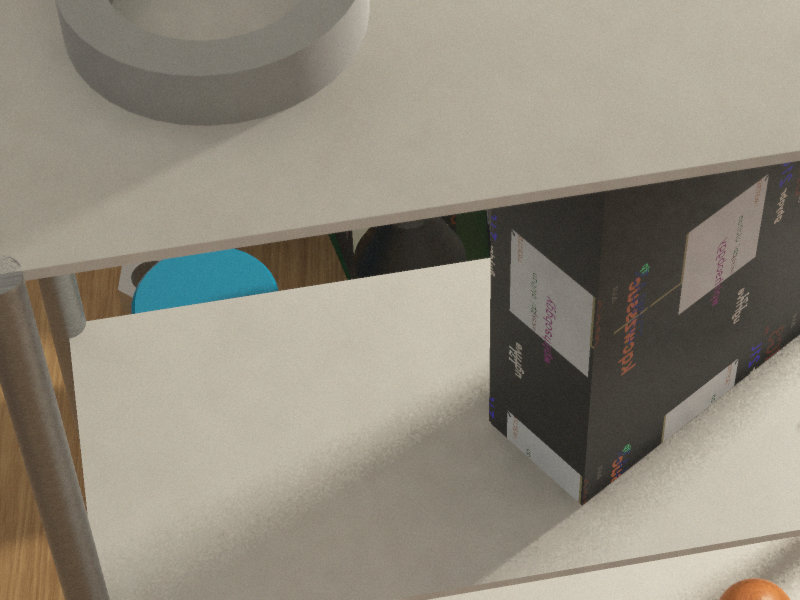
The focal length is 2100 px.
Input: What distance is there between the spot at (377, 206) and the spot at (799, 71)?
A. 8.1 centimetres
B. 15.5 centimetres
C. 29.9 centimetres
D. 57.4 centimetres
Output: B
Input: I'd like the distance from the camera to the spot at (799, 71).
A. 72.1 centimetres
B. 120.0 centimetres
Output: A
Input: How far does the spot at (203, 296) sit from the spot at (684, 290)?
A. 18.2 centimetres
B. 8.5 centimetres
C. 83.2 centimetres
D. 38.9 centimetres
Output: D
Input: Give me the depth of the spot at (155, 207).
A. 548.7 centimetres
B. 274.9 centimetres
C. 69.0 centimetres
D. 137.8 centimetres
Output: C
Input: Give the depth of the spot at (570, 588) relative to the camera.
A. 115.9 centimetres
B. 80.5 centimetres
C. 166.9 centimetres
D. 240.3 centimetres
Output: A
Input: Estimate how far from the lens the spot at (203, 296) is.
A. 115.9 centimetres
B. 228.6 centimetres
Output: A
Input: Depth of the spot at (684, 290) from the viewer?
A. 84.0 centimetres
B. 222.4 centimetres
C. 136.7 centimetres
Output: A
